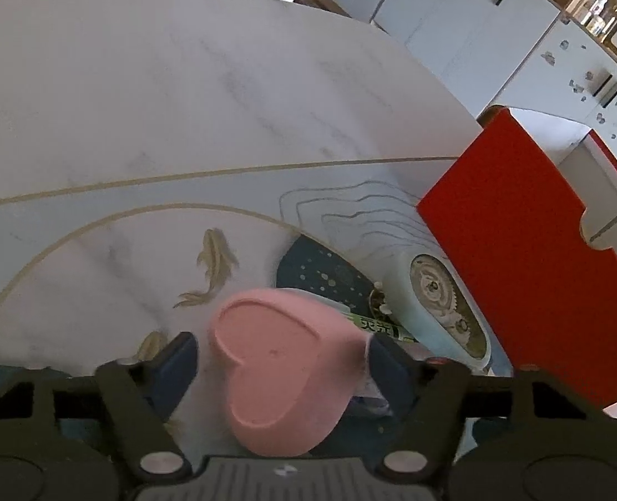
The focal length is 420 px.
**How far is the pink heart @ [283, 365] away from pixel [416, 14]?**
About 2.491 m, straight-line.

**How far is pixel [59, 103] away from pixel [31, 19]?**
About 0.130 m, straight-line.

**How far is pixel [537, 267] away from pixel [555, 97]?**
About 1.836 m, straight-line.

**How far is pixel [152, 111] away from pixel [115, 157]?**
About 0.052 m, straight-line.

**the camera and pixel [555, 97] more than 0.9 m apart?**
Yes

